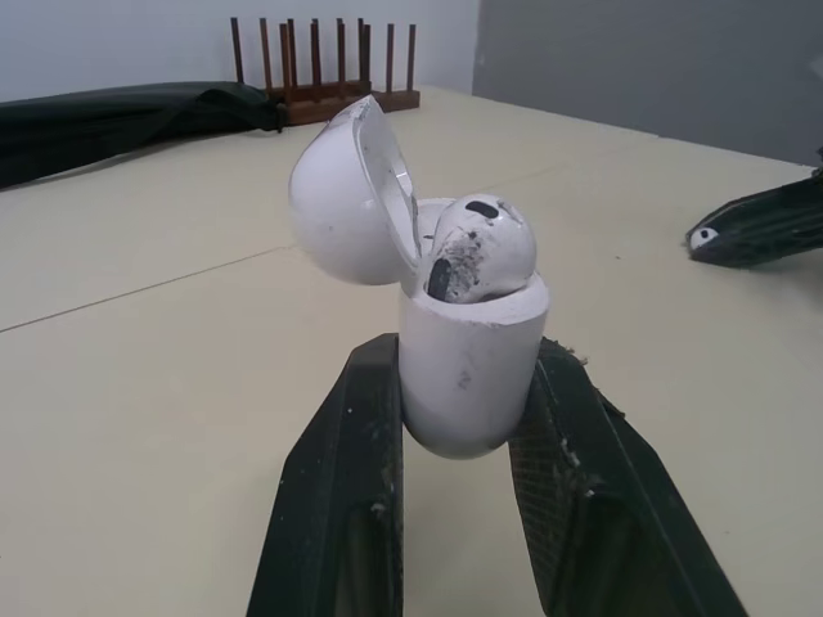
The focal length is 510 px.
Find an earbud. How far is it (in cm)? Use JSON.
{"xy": [484, 247], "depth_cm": 6.5}
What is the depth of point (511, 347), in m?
0.067
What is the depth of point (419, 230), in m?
0.073
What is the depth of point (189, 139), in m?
0.466
